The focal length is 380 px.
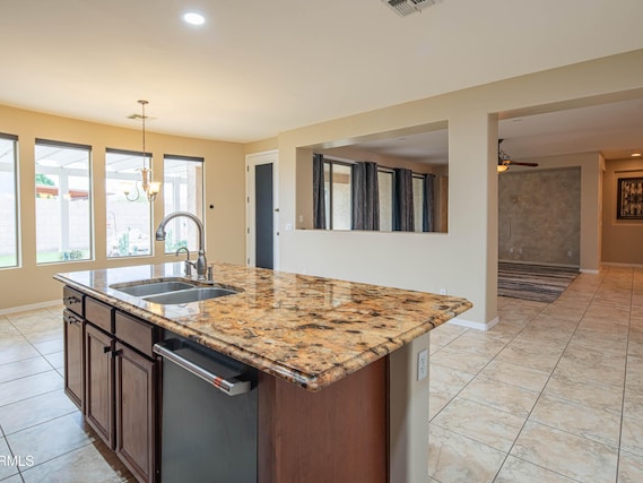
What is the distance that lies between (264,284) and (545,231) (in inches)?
363

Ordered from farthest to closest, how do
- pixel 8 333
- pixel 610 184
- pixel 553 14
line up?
pixel 610 184
pixel 8 333
pixel 553 14

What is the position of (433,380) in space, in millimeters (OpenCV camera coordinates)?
(848, 1056, 2893)

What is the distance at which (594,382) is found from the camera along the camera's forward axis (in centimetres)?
284

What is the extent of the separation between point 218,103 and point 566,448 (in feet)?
15.1

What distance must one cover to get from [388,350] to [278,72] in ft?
10.8

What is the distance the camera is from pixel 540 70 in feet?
11.9

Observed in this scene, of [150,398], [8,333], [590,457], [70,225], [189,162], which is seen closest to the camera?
[150,398]

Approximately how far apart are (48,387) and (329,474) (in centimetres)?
262

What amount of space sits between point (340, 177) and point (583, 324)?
4.84m

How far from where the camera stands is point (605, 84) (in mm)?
3367

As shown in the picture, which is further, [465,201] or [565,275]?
[565,275]

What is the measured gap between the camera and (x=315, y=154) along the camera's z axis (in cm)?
706

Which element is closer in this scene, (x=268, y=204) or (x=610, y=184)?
(x=268, y=204)

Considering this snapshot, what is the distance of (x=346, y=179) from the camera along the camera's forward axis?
25.9 feet

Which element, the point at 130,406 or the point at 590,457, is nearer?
the point at 130,406

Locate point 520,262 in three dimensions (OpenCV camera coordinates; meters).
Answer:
(5.03, 0.54, 9.70)

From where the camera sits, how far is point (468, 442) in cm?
212

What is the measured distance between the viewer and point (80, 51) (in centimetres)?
311

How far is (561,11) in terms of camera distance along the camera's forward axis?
260 cm

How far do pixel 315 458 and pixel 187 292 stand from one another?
1318 mm

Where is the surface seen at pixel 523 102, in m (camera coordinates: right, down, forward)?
(1.99, -1.37, 3.77)

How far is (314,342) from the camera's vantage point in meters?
1.13
